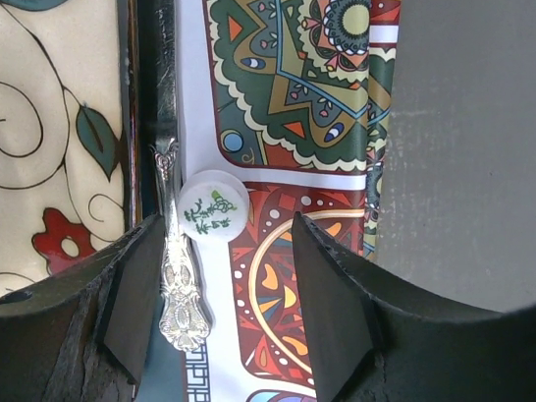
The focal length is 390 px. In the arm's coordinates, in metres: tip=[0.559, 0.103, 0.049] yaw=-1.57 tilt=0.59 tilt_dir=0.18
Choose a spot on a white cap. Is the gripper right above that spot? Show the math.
White cap: at (212, 207)
Spot straight below the gripper: (230, 214)
Gap right in the image ≈ -0.007 m
Gap up in the image ≈ 0.002 m
Image right, in the arm's axes = (cos(yaw), sin(yaw)) = (cos(-1.57), sin(-1.57)) = (0.001, -1.000)
Image up, in the arm's axes = (-sin(yaw), cos(yaw)) = (1.000, 0.001)
Move = gap right · image right + gap up · image up = -0.007 · (0.001, -1.000) + 0.002 · (1.000, 0.001) = (0.002, 0.007) m
Target = tip + move = (0.559, 0.103) + (0.002, 0.007) = (0.561, 0.110) m
Distance to move = √(0.002² + 0.007²) = 0.007 m
Lined up (within 0.02 m)? 0.007 < 0.02, so yes
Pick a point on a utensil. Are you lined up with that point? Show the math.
Utensil: at (184, 323)
Spot straight below the gripper: (230, 214)
Gap right in the image ≈ -0.024 m
Gap up in the image ≈ -0.066 m
Image right, in the arm's axes = (cos(yaw), sin(yaw)) = (cos(-1.57), sin(-1.57)) = (0.001, -1.000)
Image up, in the arm's axes = (-sin(yaw), cos(yaw)) = (1.000, 0.001)
Move = gap right · image right + gap up · image up = -0.024 · (0.001, -1.000) + (-0.066) · (1.000, 0.001) = (-0.066, 0.024) m
Target = tip + move = (0.559, 0.103) + (-0.066, 0.024) = (0.493, 0.127) m
Distance to move = √((-0.066)² + 0.024²) = 0.070 m
Lined up (within 0.02 m)? 0.070 ≥ 0.02, so no
